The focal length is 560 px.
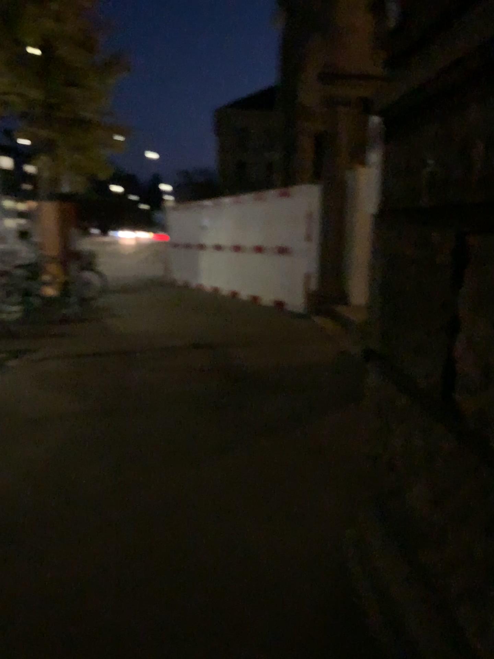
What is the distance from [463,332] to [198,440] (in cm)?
259

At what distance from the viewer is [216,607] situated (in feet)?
6.69

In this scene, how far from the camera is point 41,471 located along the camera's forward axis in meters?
3.22

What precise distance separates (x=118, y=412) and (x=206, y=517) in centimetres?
179

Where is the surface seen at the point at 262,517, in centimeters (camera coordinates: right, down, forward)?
(8, 94, 268)

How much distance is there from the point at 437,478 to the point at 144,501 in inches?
69.6

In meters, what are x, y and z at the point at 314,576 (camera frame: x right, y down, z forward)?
(0.27, 1.01, 2.21)

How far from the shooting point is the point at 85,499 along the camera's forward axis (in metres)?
2.88

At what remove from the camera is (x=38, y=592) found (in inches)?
84.3

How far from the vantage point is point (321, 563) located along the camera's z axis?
2301 millimetres

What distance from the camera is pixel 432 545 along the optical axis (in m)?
1.53

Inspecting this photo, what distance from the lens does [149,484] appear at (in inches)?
120

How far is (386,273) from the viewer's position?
76.3 inches

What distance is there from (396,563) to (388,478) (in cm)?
27

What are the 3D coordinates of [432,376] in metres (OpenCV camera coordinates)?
(0.51, 0.15, 1.53)

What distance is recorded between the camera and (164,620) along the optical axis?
6.48 feet

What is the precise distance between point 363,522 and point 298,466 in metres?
1.03
